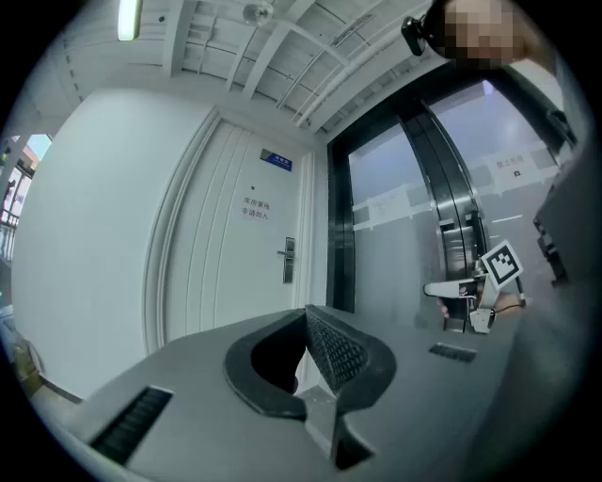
Please tell me the depth of the spot at pixel (358, 178) as seen from the camera.
A. 1.3 m
B. 0.6 m
C. 0.2 m
D. 0.3 m
Answer:
A. 1.3 m
For the log: distance between the spot at pixel (246, 150) and the spot at pixel (323, 123)?
A. 1.0 m
B. 1.7 m
Answer:
A. 1.0 m
Order the spot at pixel (347, 355) and the spot at pixel (308, 146) by distance to the camera: which is closest?
A. the spot at pixel (347, 355)
B. the spot at pixel (308, 146)
Answer:
A. the spot at pixel (347, 355)
Which lies at a shorter distance from the camera: the spot at pixel (333, 224) or the spot at pixel (246, 150)?
A. the spot at pixel (333, 224)
B. the spot at pixel (246, 150)
Answer:
B. the spot at pixel (246, 150)
